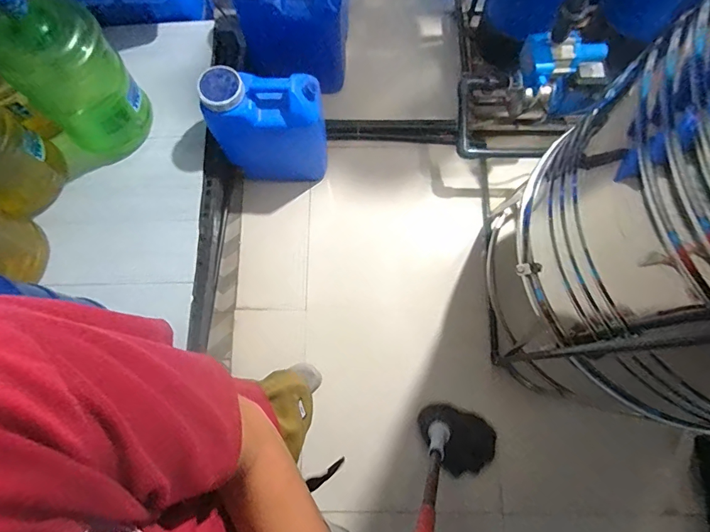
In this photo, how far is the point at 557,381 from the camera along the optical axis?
1292 millimetres

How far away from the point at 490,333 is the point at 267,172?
36.42 inches

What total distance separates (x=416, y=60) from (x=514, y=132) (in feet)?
1.729

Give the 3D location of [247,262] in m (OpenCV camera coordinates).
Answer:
(-0.378, -0.012, 1.483)

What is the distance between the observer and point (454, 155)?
152.6 cm

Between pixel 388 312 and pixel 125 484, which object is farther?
pixel 388 312

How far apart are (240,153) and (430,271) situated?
757 mm

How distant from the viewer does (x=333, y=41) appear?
55.27 inches

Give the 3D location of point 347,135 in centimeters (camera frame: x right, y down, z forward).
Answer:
(-2.9, -47.8, 154.2)

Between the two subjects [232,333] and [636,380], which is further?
[232,333]

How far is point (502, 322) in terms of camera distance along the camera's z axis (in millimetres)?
1390

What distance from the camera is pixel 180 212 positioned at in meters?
1.301

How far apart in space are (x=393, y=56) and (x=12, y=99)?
1.289m

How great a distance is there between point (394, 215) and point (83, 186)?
40.68 inches

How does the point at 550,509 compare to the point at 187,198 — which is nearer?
the point at 187,198

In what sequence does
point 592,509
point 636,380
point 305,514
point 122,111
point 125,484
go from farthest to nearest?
1. point 592,509
2. point 122,111
3. point 636,380
4. point 305,514
5. point 125,484

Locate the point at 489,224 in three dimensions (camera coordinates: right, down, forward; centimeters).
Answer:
(46.8, -14.6, 147.3)

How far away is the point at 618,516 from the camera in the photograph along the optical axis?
1.387 meters

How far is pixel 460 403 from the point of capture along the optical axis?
137.2 cm

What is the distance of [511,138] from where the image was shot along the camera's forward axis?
58.37 inches

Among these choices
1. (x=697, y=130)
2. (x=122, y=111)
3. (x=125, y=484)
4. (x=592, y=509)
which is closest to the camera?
(x=125, y=484)

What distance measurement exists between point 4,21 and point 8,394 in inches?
45.31

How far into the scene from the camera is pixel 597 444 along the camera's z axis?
1467mm
